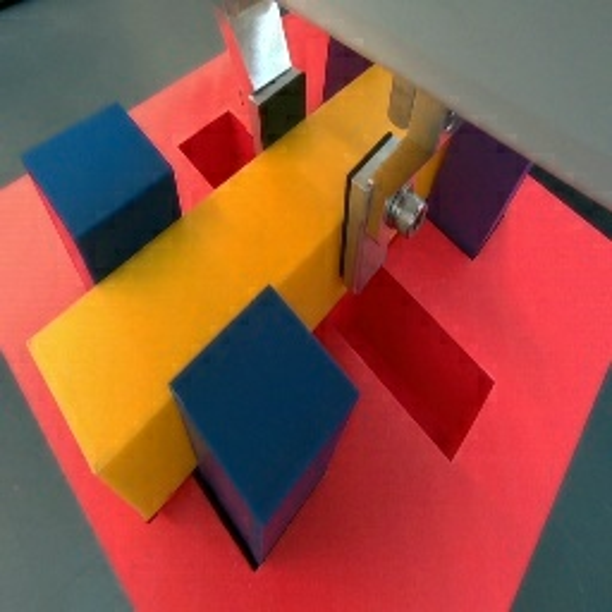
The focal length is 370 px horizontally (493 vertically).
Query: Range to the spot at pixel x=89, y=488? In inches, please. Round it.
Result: Depth: 5 in.
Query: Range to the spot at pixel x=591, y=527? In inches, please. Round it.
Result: Depth: 7 in.
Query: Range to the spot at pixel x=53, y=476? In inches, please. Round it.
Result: Depth: 7 in.
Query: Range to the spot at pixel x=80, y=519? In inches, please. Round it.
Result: Depth: 6 in.
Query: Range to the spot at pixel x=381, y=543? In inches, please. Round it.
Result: Depth: 5 in.
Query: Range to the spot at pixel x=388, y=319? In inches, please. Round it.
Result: Depth: 7 in.
